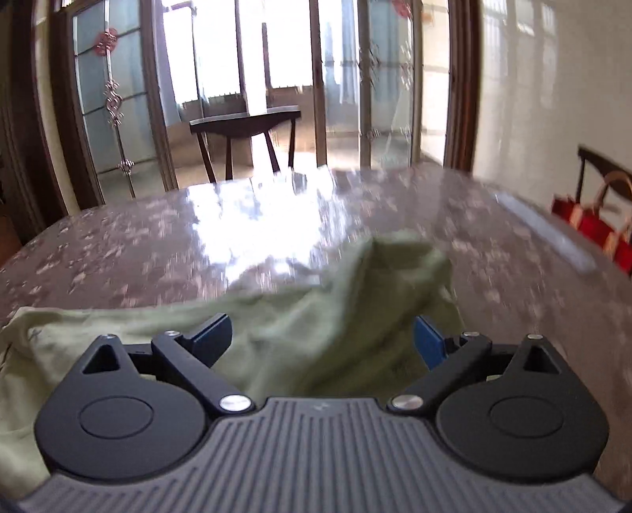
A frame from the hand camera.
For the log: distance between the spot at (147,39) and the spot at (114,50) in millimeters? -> 341
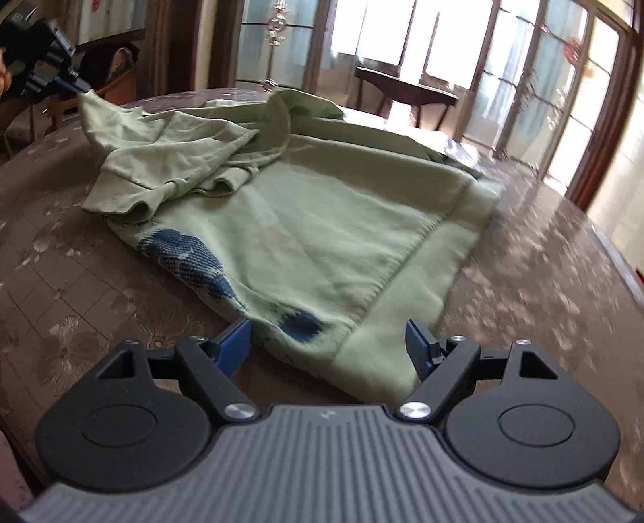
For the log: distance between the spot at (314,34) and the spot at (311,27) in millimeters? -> 94
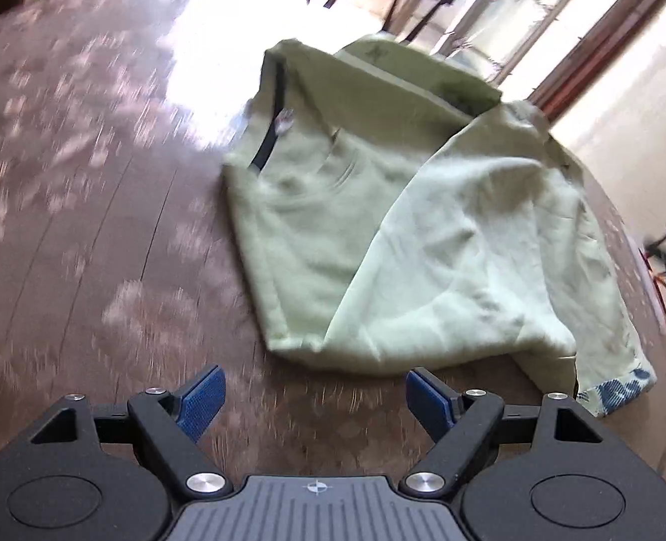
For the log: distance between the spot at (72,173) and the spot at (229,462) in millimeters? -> 206
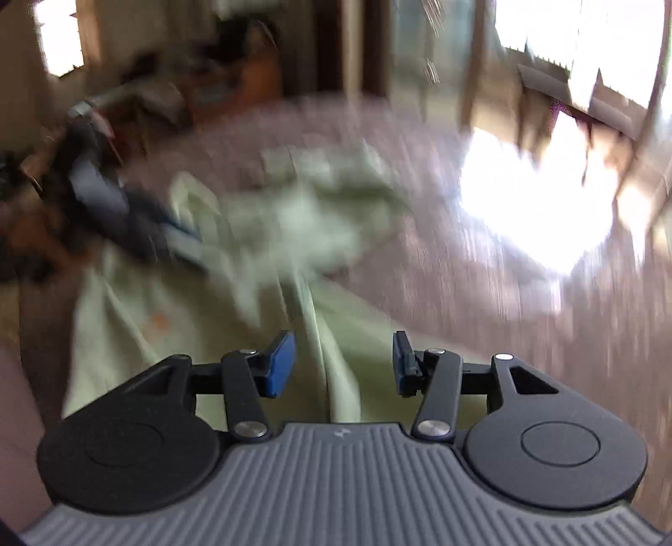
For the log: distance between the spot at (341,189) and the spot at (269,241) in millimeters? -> 93
